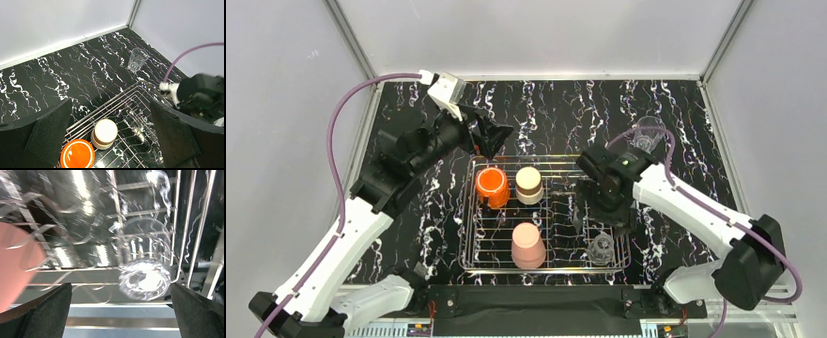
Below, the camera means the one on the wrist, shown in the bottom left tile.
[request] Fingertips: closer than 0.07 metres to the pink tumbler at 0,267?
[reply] no
